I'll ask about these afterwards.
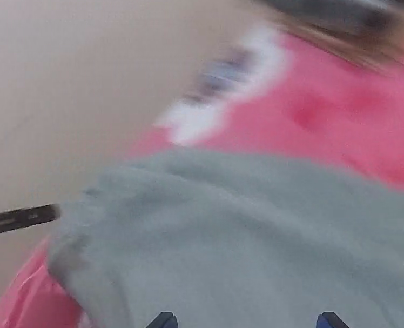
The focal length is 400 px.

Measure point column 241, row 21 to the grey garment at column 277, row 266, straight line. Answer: 116.0 centimetres
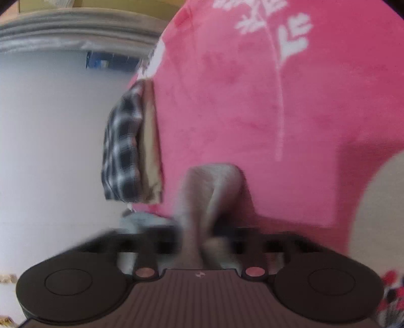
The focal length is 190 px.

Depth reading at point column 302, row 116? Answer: 10.6 centimetres
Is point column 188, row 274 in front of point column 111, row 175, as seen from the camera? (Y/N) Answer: Y
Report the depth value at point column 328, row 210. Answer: 9.1 centimetres
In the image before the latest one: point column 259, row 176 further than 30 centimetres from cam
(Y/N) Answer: Y
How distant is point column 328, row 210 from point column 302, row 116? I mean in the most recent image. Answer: 6.1 centimetres
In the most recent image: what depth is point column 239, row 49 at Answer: 14.7 centimetres
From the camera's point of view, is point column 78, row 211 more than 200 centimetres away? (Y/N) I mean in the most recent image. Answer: N
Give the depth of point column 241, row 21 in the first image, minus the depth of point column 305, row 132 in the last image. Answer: 121.5 centimetres
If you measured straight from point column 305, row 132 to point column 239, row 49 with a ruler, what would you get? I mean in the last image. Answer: 10.4 centimetres
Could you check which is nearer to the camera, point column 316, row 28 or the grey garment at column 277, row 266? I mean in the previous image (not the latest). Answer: the grey garment at column 277, row 266
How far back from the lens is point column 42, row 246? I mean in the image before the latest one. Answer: 62.8 centimetres
